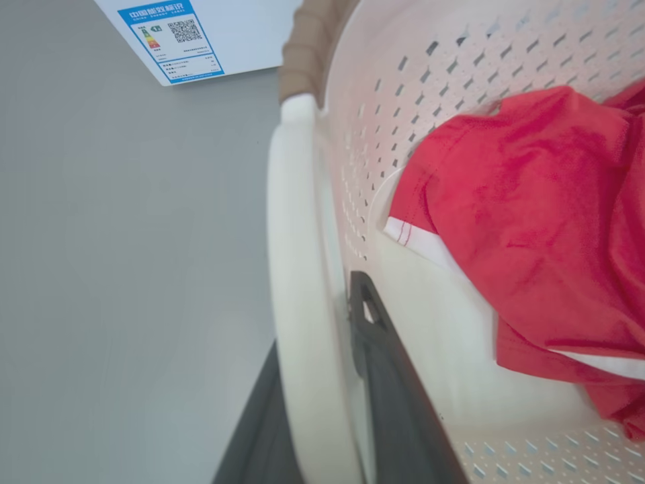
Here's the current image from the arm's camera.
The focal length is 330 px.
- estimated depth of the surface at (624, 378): 0.188 m
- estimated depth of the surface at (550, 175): 0.207 m
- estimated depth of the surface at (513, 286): 0.205 m
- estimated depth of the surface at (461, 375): 0.213 m
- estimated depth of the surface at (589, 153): 0.202 m
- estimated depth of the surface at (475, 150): 0.213 m
